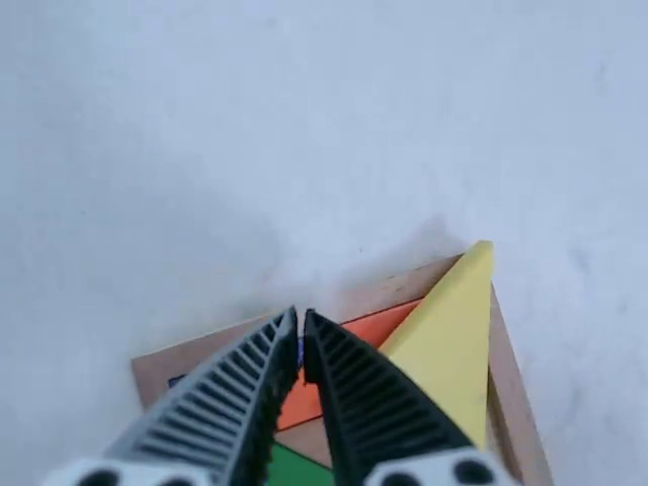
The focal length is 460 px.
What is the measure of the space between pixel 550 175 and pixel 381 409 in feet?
0.395

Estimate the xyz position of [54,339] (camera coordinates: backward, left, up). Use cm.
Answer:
(-15.4, 9.1, -3.2)

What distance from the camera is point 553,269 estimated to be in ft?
0.545

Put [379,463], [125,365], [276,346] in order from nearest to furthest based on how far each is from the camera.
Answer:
[379,463], [276,346], [125,365]

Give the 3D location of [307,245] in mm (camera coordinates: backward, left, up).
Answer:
(-161, 6, 0)

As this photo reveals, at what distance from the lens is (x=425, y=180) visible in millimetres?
165

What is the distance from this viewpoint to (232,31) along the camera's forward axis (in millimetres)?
165

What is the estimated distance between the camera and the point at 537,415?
0.534 ft

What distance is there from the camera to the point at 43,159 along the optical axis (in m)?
0.158

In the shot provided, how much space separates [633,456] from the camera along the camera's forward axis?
16.3 cm

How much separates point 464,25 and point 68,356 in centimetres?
18.2

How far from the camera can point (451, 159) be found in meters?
0.166

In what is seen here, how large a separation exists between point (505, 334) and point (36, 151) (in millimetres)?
174

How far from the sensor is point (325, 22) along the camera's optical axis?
16.7 centimetres

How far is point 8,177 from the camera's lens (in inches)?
6.17

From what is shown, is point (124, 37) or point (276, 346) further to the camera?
point (124, 37)

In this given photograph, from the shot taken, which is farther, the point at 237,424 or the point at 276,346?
the point at 276,346

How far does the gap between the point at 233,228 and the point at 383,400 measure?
0.088 meters

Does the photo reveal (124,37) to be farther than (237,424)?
Yes

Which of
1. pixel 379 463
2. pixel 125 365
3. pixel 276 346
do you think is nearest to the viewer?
pixel 379 463

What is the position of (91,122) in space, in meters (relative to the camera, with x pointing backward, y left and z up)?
(-0.159, 0.081, 0.042)

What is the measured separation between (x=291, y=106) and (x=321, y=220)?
0.042 metres

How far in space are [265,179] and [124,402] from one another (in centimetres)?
8.9
